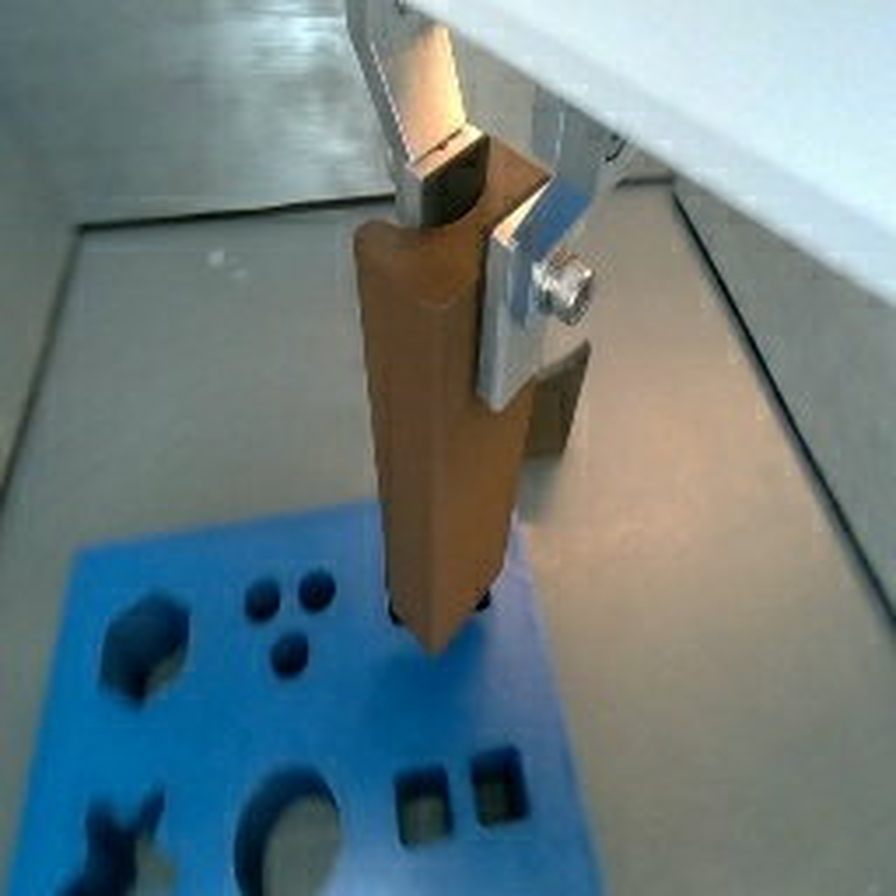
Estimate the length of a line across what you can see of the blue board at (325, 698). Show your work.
True span ≈ 22.6 cm
Edges: (50, 698), (554, 698)
Span in pixels = 554 - 50 = 504 px
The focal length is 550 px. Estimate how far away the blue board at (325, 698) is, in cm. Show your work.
Distance = focal length × true span / span in pixels = 550 × 22.6 / 504 = 24.7 cm
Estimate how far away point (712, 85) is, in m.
0.063
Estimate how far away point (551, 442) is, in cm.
36.6
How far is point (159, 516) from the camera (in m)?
0.345
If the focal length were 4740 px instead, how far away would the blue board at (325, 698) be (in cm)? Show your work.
Distance = focal length × true span / span in pixels = 4740 × 22.6 / 504 = 212.5 cm
